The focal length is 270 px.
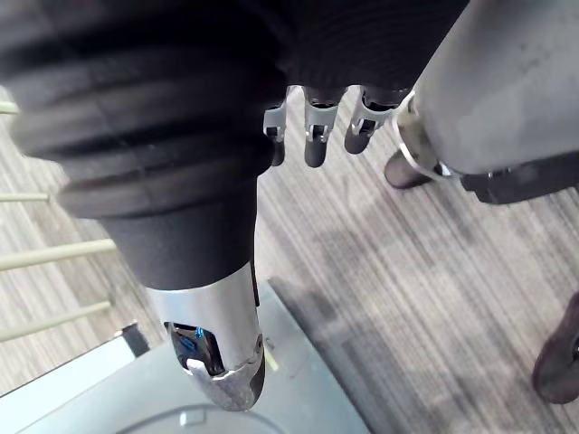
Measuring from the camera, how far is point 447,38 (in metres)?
0.125

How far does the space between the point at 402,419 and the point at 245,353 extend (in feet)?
1.925

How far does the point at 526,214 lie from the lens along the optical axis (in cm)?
39.4

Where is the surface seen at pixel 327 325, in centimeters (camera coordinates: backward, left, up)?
(-54.2, -8.8, -19.7)

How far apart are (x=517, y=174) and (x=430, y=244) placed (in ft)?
0.770

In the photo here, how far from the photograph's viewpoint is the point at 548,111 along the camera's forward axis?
0.113 metres

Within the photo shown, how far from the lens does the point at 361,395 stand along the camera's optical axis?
0.536m

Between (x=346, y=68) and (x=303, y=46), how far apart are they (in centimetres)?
1.9

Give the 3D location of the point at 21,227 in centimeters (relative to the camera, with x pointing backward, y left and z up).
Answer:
(-94.9, 92.6, -0.1)

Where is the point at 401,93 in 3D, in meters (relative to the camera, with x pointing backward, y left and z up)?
(-0.105, -0.045, 0.052)

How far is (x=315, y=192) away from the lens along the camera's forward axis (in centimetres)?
51.3

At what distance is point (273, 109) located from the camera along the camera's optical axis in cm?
13.1

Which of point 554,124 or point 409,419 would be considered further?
point 409,419

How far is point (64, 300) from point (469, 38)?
4.050ft

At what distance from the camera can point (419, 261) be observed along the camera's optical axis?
46.0 centimetres

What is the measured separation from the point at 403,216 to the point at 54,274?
112.8cm

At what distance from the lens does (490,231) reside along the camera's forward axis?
415mm

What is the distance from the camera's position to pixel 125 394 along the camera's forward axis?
11.31 inches

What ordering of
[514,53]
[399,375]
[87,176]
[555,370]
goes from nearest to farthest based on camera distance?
[87,176], [514,53], [555,370], [399,375]

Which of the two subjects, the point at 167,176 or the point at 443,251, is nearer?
the point at 167,176

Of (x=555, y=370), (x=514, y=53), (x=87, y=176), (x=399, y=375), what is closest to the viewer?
(x=87, y=176)

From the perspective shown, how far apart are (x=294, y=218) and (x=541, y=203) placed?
37.7 centimetres

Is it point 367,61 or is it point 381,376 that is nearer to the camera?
point 367,61
